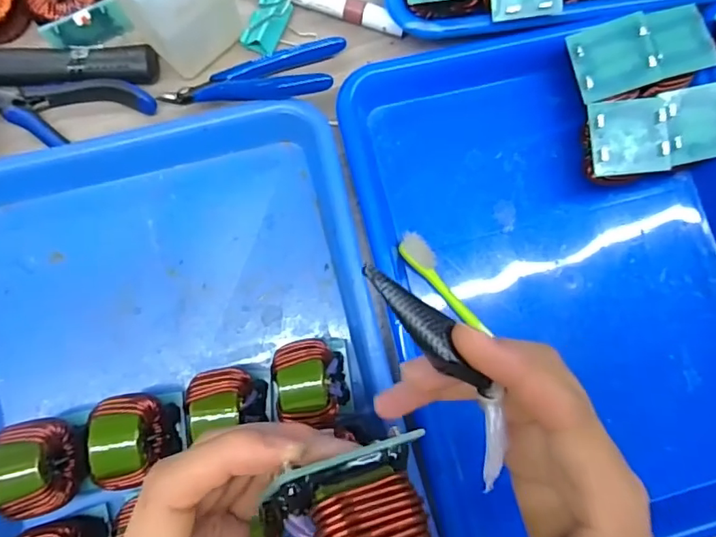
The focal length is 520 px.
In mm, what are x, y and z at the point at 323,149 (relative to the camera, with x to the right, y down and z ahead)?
(-20, -73, 320)

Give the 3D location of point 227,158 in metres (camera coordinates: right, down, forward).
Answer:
(-0.084, -0.072, 0.347)

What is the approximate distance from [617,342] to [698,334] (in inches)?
2.18

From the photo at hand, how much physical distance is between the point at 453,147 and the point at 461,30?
0.247 ft

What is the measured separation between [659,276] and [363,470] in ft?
0.90

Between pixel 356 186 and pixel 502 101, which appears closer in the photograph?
pixel 356 186

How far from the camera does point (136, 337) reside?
332 mm

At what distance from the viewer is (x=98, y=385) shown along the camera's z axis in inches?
12.80

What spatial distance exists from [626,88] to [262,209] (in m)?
0.24

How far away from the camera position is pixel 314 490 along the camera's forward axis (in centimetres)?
15.1

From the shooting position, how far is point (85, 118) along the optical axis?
36.5 cm

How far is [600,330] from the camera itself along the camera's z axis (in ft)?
1.09

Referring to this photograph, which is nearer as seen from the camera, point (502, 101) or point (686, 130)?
point (686, 130)

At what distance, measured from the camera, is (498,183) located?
34.6 cm

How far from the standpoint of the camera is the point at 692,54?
31.4 centimetres

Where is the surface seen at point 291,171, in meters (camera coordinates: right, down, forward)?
(-0.042, -0.063, 0.343)

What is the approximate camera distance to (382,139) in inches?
13.72

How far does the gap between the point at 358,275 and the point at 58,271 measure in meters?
0.19

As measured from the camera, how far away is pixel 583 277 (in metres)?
0.33
